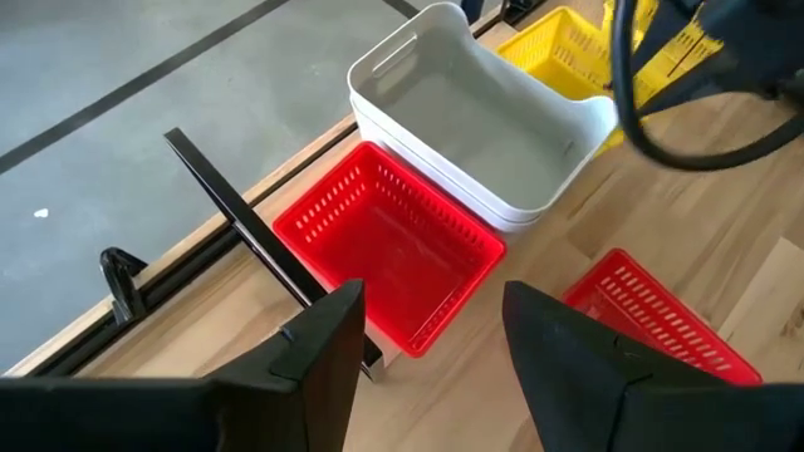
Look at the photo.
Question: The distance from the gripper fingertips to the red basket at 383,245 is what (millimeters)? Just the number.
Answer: 312

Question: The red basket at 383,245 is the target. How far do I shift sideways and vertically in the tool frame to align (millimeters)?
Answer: left by 33 and down by 103

